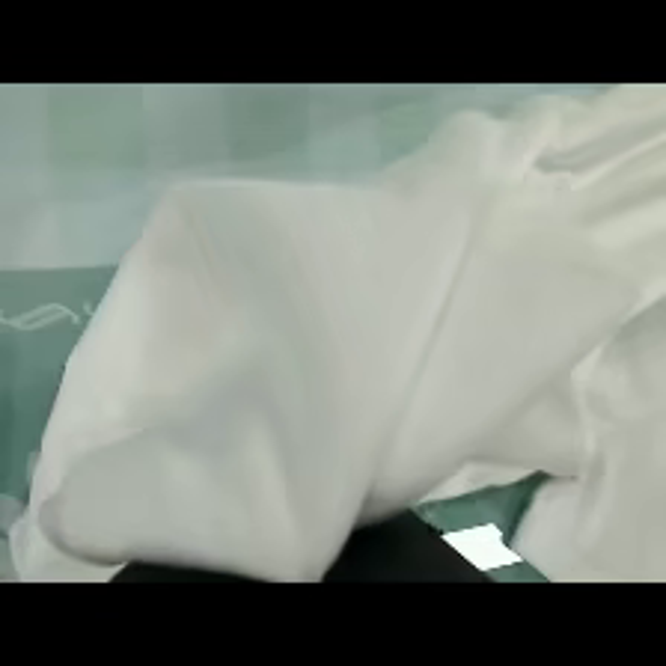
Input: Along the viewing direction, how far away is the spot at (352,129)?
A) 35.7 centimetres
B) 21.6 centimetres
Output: A) 35.7 centimetres
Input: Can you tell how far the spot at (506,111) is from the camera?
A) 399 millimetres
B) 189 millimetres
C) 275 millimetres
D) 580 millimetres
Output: A) 399 millimetres
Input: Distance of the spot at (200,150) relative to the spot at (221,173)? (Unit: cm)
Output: 1.4 centimetres
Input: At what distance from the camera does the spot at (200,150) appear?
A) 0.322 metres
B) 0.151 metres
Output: A) 0.322 metres
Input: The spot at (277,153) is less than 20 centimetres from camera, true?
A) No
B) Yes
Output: A) No
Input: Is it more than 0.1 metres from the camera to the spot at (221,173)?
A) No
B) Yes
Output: B) Yes
